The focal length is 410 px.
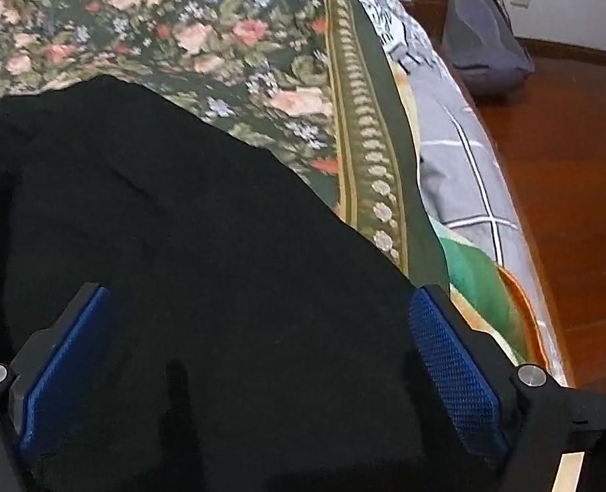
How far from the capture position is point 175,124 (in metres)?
0.237

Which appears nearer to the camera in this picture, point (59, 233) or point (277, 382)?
point (277, 382)

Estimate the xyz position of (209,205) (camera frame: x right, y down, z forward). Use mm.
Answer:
(-46, -20, 200)

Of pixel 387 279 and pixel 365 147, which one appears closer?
pixel 387 279

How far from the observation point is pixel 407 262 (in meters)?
0.201

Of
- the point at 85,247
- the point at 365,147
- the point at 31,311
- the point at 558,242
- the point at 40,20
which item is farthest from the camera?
the point at 558,242

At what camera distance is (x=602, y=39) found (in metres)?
1.307

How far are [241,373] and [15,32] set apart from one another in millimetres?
592

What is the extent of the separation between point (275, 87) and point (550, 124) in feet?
3.911

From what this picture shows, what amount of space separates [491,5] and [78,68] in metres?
1.250

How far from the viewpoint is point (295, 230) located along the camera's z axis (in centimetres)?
19.7

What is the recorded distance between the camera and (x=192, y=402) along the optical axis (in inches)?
5.83

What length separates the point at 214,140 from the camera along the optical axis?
23.1 centimetres

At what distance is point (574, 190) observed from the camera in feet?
3.305

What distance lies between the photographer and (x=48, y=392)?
67mm

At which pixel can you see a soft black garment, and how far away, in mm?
[204,242], 188 mm

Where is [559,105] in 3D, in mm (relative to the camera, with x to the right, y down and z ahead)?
(930, -451, 1207)

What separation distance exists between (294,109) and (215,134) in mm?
106
